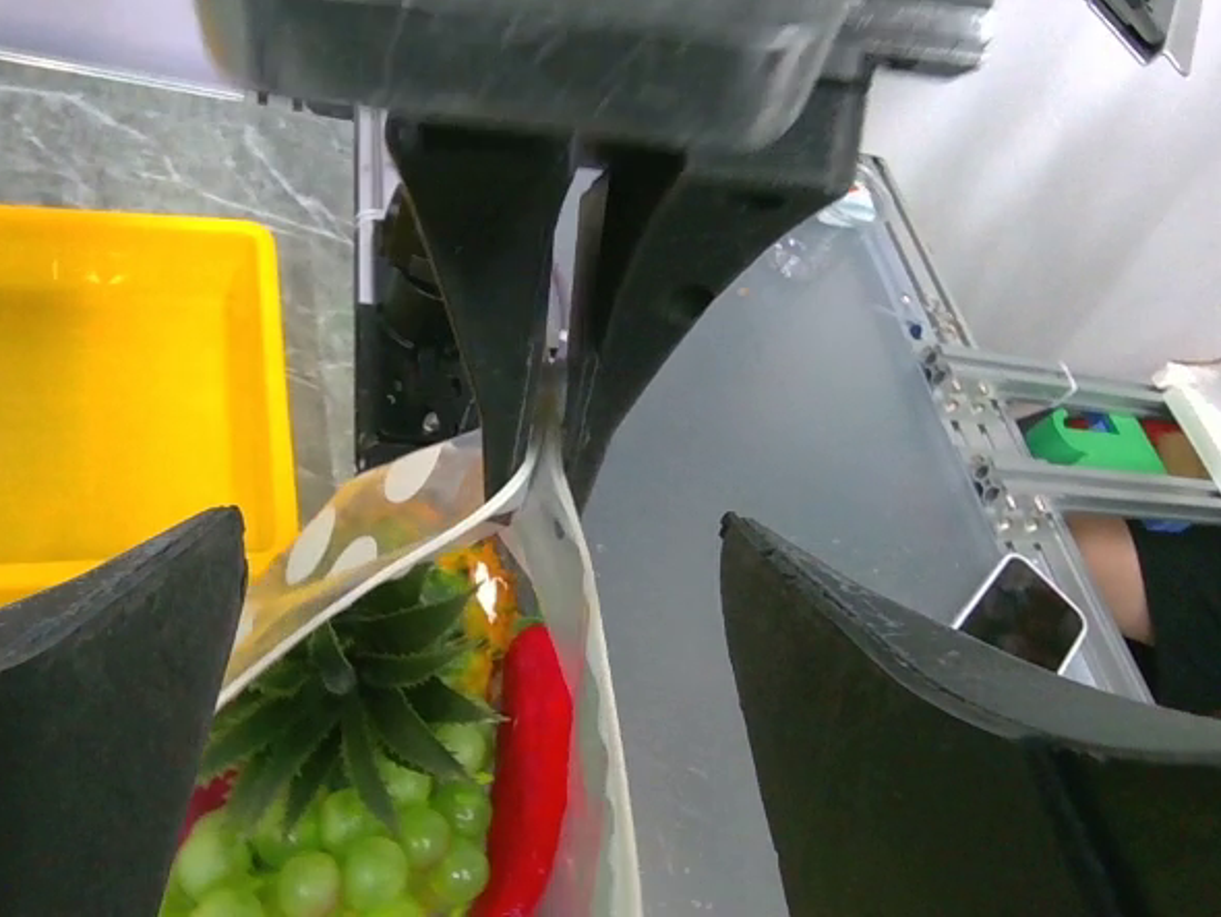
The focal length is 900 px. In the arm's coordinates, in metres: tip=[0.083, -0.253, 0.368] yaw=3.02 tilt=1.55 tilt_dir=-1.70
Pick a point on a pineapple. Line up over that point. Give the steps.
Pineapple: pixel (344, 711)
Going straight down, the gripper lands at: (373, 749)
Gap right in the picture ≈ -0.010 m
Gap up in the picture ≈ 0.008 m
Picture right, in the arm's axes = (cos(yaw), sin(yaw)) = (cos(3.02), sin(3.02)) = (-0.993, 0.121)
Picture up, in the arm's axes = (-sin(yaw), cos(yaw)) = (-0.121, -0.993)
Move = gap right × picture right + gap up × picture up = -0.010 × (-0.993, 0.121) + 0.008 × (-0.121, -0.993) = (0.009, -0.009) m
Target = tip + move = (0.083, -0.253) + (0.009, -0.009) = (0.092, -0.262) m
Distance to move = √(0.009² + (-0.009)²) = 0.013 m
Lined up before moving (within 0.02 m)? 0.013 < 0.02, so yes
